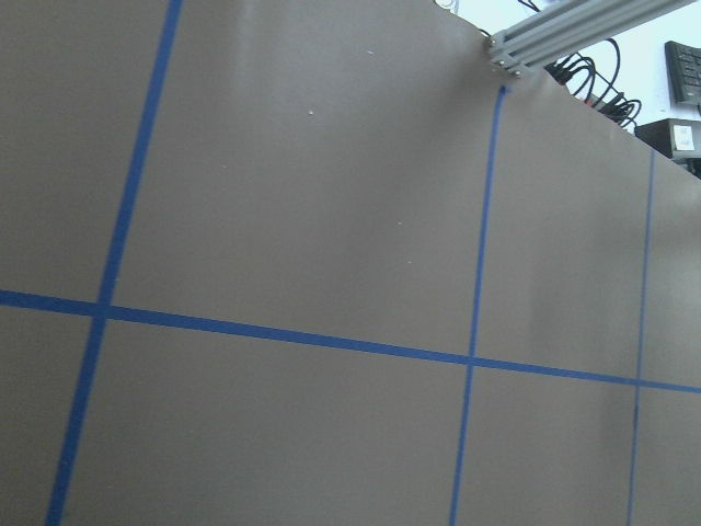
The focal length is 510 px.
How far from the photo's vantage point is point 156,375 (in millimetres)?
400

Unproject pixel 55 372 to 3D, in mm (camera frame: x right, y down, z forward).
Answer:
(-210, 76, 361)

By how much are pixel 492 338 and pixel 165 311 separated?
385mm

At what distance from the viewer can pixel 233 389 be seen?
43.4 centimetres

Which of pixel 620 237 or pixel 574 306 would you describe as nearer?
pixel 574 306

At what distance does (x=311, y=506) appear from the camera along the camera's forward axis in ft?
1.542

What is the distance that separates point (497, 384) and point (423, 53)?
0.398 meters

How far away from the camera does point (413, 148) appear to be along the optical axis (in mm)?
560

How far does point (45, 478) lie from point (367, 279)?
313 millimetres

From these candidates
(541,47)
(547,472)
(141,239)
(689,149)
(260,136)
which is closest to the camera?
(141,239)

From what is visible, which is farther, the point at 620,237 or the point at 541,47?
the point at 620,237

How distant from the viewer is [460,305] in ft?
1.930

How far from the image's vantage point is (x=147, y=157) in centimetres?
40.4

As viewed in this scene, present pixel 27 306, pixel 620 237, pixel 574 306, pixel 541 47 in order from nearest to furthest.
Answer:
pixel 27 306, pixel 541 47, pixel 574 306, pixel 620 237

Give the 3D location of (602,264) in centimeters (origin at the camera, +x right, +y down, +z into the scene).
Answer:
(37.6, -0.1, 75.7)

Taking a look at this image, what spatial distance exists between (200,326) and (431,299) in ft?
0.843

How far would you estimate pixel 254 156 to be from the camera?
45.5 cm

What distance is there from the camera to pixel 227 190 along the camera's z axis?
43.9 centimetres

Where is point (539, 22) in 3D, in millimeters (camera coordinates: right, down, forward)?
(218, -280, 585)

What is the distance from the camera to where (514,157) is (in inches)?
25.76

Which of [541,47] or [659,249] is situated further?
[659,249]

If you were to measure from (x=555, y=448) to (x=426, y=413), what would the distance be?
0.788ft

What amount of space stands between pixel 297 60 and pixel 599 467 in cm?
68.1
